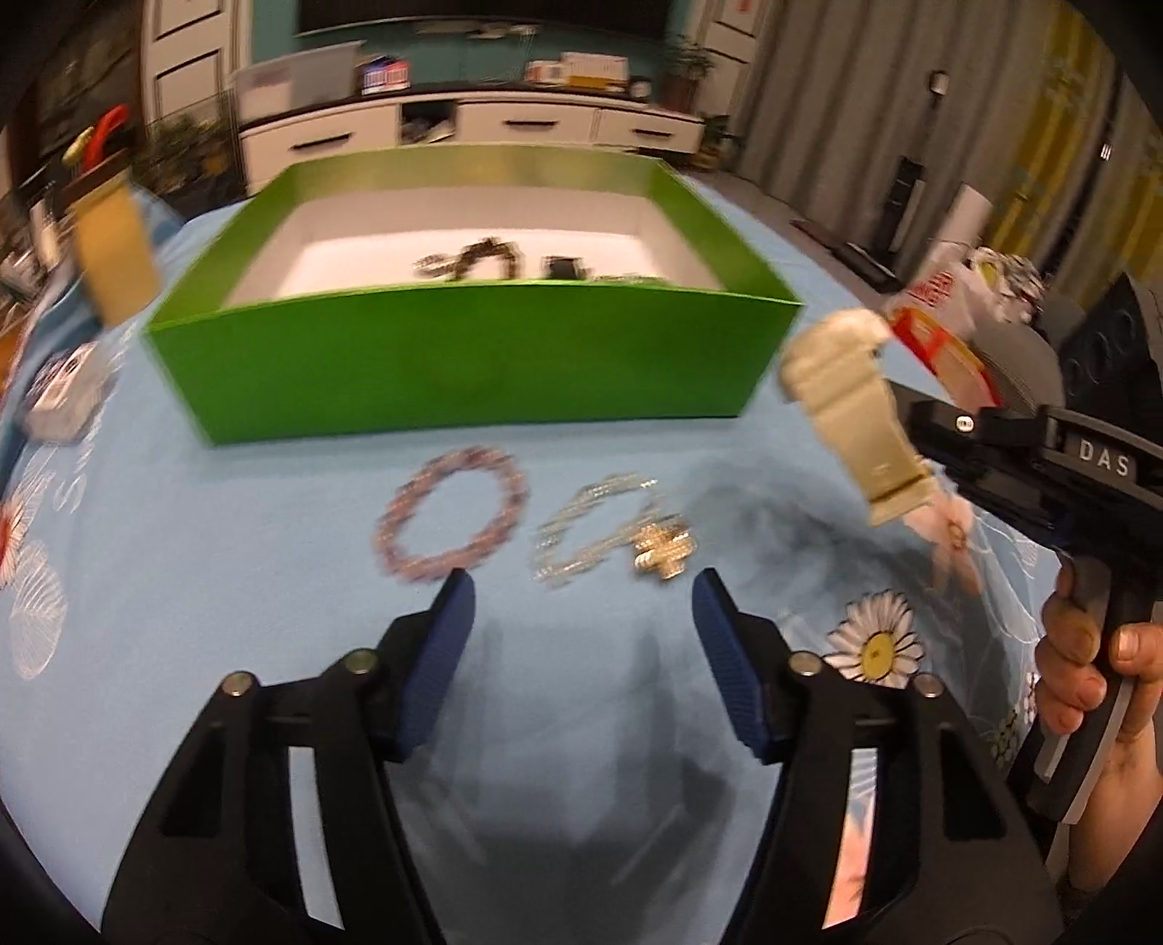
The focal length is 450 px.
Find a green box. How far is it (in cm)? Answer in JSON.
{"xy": [365, 359], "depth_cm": 14.6}
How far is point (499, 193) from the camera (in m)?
0.280
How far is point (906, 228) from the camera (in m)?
1.427
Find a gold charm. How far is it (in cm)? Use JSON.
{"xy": [664, 543], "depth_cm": 16.2}
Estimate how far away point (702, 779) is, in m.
0.118
